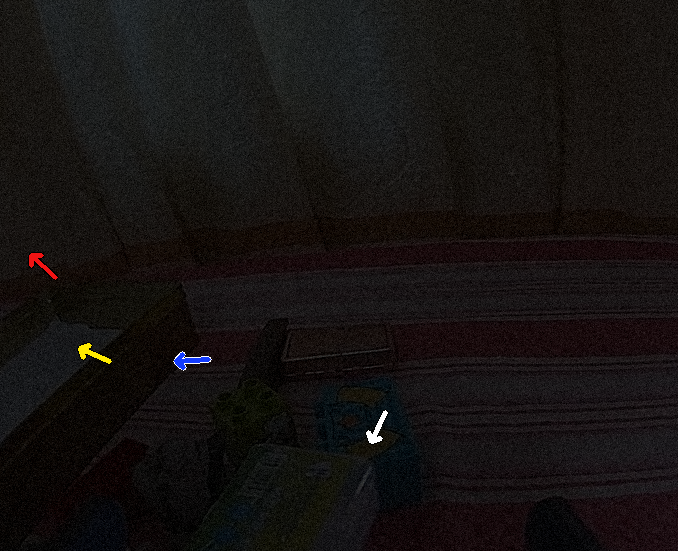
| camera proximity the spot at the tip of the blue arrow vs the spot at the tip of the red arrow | The spot at the tip of the blue arrow. |
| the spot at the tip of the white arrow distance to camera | 20.2 centimetres. |
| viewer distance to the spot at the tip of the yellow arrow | 38.9 centimetres. |
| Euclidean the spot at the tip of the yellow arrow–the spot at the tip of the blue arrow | 11.7 centimetres. |
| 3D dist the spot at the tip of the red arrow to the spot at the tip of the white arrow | 58.8 centimetres. |
